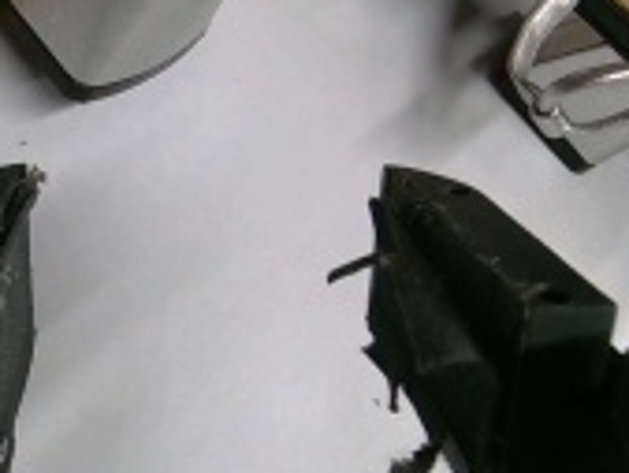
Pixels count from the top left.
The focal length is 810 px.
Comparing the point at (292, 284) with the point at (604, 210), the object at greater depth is the point at (604, 210).
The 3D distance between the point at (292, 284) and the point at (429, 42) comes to 11.7 centimeters.
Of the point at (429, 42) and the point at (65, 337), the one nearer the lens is the point at (65, 337).
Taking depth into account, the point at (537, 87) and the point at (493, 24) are 4.5 centimeters apart.
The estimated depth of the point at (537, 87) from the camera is 28.1 centimeters.
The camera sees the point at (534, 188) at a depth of 29.2 centimeters.
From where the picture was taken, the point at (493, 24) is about 31.4 centimeters away.
